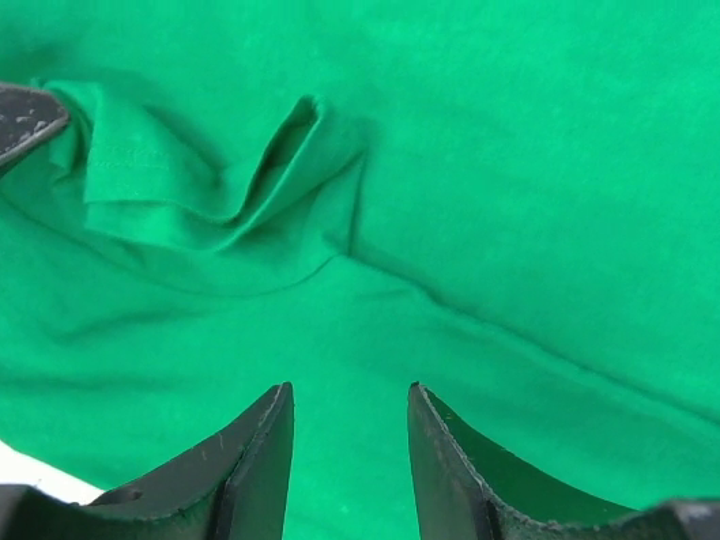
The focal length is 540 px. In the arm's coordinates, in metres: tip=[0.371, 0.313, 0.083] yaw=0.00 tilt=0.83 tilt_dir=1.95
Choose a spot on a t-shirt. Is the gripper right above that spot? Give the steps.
T-shirt: pixel (504, 204)
Spot straight below the gripper: (413, 361)
Error right in the picture ≈ 0.033 m
Error up in the picture ≈ 0.059 m
Picture right, in the arm's axes = (cos(yaw), sin(yaw)) = (cos(0.00), sin(0.00)) = (1.000, 0.000)
Picture up, in the arm's axes = (-sin(yaw), cos(yaw)) = (0.000, 1.000)
Move = error right * picture right + error up * picture up = 0.033 * (1.000, 0.000) + 0.059 * (0.000, 1.000) = (0.033, 0.059) m
Goal = tip + move = (0.371, 0.313) + (0.033, 0.059) = (0.404, 0.372) m
Distance to move = sqrt(0.033^2 + 0.059^2) = 0.068 m
Lined up (within 0.02 m)? 0.068 >= 0.02, so no
